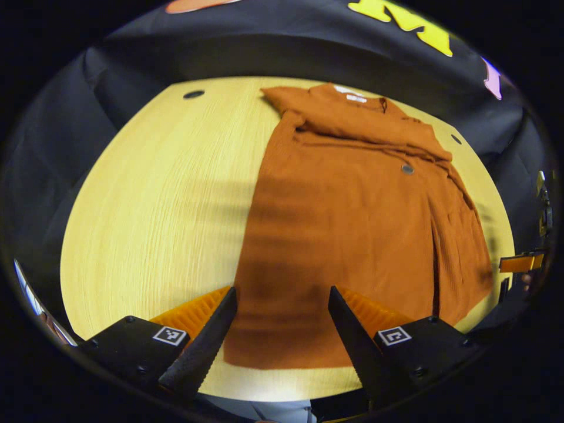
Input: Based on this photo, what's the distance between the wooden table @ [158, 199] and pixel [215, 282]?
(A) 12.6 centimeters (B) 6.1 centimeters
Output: (A) 12.6 centimeters
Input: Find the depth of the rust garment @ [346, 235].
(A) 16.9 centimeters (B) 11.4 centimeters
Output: (A) 16.9 centimeters
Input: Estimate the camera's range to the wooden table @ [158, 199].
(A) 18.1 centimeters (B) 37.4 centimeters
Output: (A) 18.1 centimeters
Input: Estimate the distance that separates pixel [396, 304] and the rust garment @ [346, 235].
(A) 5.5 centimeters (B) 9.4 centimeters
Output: (B) 9.4 centimeters
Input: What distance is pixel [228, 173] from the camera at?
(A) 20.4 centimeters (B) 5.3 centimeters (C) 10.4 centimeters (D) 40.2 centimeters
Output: (A) 20.4 centimeters
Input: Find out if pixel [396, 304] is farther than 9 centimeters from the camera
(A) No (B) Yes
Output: (B) Yes
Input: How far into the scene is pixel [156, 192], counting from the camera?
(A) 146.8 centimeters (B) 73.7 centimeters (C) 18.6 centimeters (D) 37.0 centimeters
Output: (C) 18.6 centimeters
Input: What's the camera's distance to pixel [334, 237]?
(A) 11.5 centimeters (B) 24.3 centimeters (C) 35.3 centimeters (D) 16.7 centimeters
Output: (D) 16.7 centimeters
